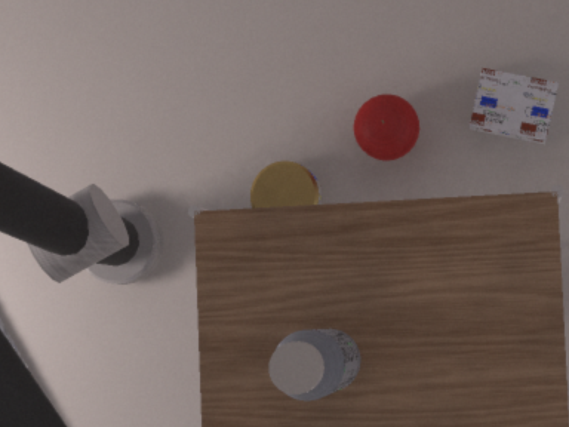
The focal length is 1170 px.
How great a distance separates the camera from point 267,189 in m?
1.426

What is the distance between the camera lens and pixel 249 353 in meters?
0.804

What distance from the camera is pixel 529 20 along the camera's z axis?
142.0cm

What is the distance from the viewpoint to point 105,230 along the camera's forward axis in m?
1.285

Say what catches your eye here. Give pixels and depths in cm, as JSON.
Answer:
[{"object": "bottle", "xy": [314, 363], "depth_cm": 65.9}, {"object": "box", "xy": [513, 106], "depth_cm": 138.6}, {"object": "can", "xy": [285, 186], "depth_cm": 142.2}]

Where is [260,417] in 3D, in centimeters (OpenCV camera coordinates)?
(-1.7, 14.0, 79.9)

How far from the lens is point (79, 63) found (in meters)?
1.522

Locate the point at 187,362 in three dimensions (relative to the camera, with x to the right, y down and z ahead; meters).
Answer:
(-0.121, 0.186, 1.461)

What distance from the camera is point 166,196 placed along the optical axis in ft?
4.872

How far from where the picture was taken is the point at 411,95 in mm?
1439

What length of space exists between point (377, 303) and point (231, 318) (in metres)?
0.101

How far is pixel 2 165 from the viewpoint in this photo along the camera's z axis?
112.1 centimetres
